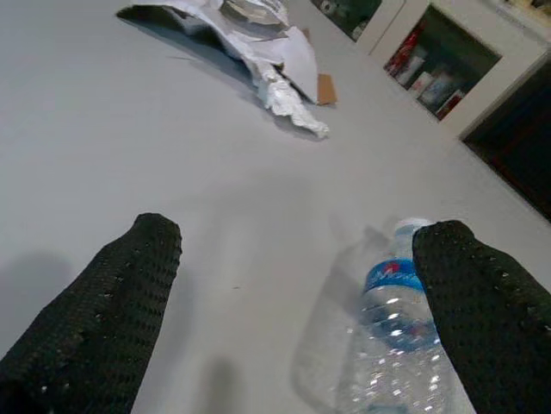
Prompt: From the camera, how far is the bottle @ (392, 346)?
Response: 202 mm

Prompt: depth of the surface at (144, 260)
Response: 77 mm

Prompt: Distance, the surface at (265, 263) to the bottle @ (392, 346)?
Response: 87 mm

